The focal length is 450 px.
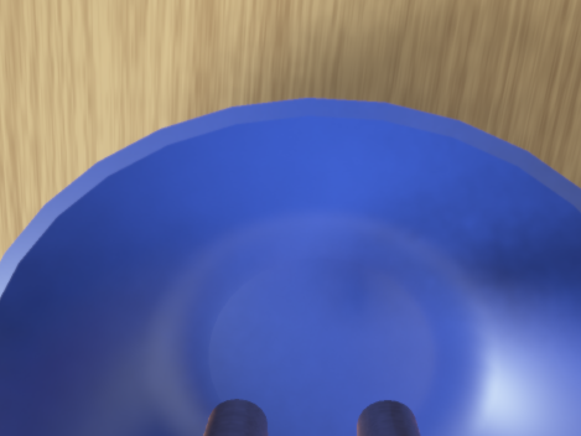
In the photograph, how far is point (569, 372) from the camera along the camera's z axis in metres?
0.11

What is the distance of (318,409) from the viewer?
0.442 feet

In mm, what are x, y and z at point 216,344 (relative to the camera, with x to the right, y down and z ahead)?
(-21, 36, 131)

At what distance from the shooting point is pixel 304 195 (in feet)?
0.35

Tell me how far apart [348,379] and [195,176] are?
7.5 cm

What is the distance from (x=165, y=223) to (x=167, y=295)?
1.02 inches

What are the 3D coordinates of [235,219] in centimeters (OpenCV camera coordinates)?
(-1.3, 0.0, 11.3)

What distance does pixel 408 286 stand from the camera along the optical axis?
0.399ft

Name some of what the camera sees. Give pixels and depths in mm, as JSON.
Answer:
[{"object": "bowl", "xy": [323, 313], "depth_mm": 126}]

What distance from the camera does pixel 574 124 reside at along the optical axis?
11.0cm

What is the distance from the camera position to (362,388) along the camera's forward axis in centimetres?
13.2

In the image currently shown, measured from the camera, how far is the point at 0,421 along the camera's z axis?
0.10m

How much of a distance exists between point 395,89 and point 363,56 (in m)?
0.01

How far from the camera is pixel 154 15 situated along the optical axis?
0.11 meters
